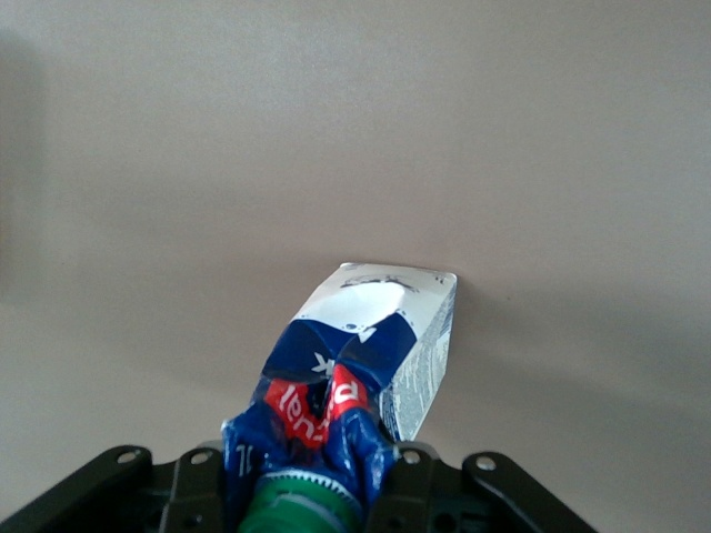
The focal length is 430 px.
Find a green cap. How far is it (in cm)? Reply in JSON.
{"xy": [287, 504], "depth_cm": 9.8}
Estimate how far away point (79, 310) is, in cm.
35.4
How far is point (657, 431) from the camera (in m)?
0.27
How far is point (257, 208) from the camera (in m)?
0.30
